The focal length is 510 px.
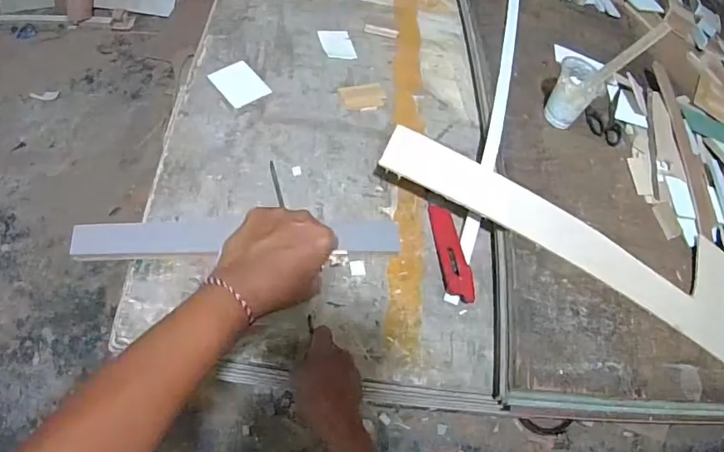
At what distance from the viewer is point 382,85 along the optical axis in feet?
2.471

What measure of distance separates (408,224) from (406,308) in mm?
110

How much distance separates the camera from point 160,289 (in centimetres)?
54.2

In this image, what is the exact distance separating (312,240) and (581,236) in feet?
1.320

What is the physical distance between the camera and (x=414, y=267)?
615mm

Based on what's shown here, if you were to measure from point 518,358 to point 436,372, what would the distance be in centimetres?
9.6

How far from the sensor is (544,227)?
0.613 m

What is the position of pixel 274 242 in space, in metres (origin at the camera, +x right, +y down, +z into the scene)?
(-0.063, 0.012, 0.364)

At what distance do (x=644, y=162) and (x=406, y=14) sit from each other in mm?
464

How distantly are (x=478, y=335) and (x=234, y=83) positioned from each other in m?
0.461

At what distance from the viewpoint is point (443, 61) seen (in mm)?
807

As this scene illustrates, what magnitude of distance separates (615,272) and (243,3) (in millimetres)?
706

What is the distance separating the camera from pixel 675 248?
646 millimetres

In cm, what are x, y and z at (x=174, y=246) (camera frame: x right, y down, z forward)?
(-21.8, 2.2, 57.1)

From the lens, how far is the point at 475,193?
61.3 centimetres

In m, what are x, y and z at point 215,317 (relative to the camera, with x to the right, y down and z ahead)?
(-0.090, 0.056, 0.304)

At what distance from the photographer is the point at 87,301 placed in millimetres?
1278

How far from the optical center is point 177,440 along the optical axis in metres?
1.154
